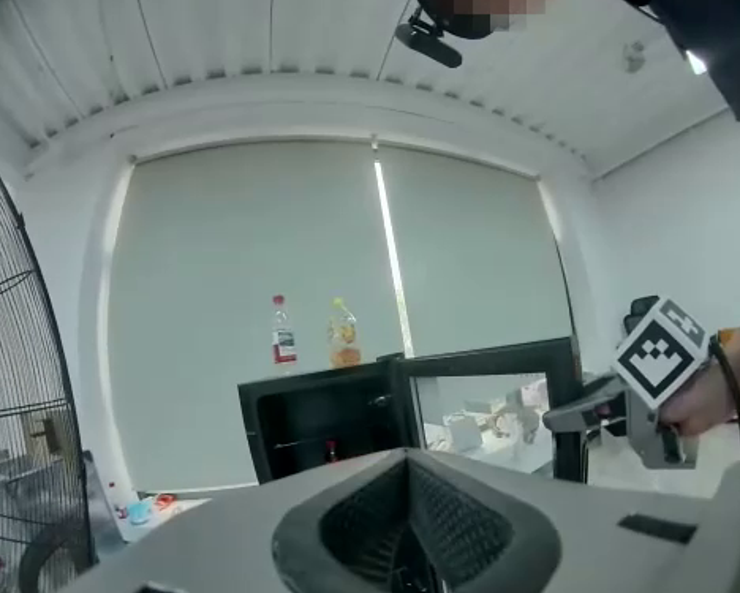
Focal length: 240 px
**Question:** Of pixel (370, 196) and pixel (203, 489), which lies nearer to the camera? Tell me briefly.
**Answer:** Pixel (203, 489), I think.

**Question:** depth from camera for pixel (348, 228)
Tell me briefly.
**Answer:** 4.8 ft, roughly.

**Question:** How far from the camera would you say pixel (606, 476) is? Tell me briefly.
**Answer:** Approximately 2.8 ft.

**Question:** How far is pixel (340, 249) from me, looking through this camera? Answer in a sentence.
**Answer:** It's 4.7 ft away.

